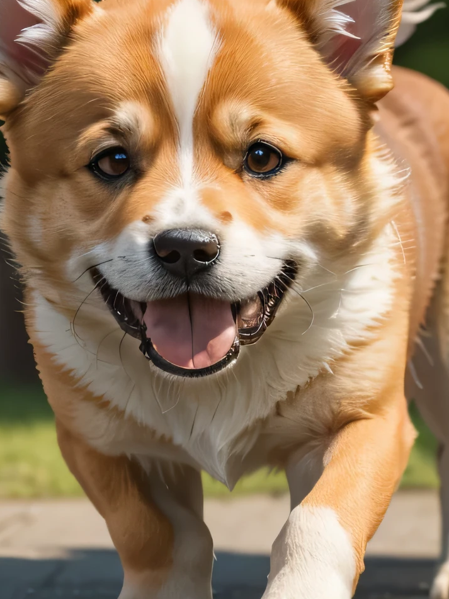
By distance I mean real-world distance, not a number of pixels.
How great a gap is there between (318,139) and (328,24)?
1.08ft

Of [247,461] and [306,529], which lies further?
[247,461]

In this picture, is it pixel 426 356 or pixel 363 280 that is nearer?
pixel 363 280

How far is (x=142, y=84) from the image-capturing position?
2823mm

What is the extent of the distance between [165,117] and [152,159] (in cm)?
10

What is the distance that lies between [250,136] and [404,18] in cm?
162

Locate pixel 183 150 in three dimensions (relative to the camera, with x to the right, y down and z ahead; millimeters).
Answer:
(-95, -345, 2804)

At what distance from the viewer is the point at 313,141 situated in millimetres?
2952

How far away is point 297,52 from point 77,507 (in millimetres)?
3072

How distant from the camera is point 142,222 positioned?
269cm

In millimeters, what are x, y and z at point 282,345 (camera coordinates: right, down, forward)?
(146, 116, 3066)

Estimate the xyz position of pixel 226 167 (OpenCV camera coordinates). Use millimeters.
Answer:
(4, -308, 2824)

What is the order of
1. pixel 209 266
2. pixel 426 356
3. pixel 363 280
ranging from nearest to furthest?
pixel 209 266 < pixel 363 280 < pixel 426 356

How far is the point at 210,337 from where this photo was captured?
2823 millimetres

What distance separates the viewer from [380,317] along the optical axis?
125 inches

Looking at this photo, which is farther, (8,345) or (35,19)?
(8,345)

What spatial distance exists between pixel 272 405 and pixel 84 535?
205cm

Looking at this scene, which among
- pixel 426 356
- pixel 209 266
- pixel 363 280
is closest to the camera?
pixel 209 266

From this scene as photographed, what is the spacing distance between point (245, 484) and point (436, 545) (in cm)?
169

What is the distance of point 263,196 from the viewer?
2.85 m

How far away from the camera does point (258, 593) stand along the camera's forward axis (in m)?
3.87

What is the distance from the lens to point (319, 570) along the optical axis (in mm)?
2699

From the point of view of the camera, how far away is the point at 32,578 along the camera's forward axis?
13.2ft
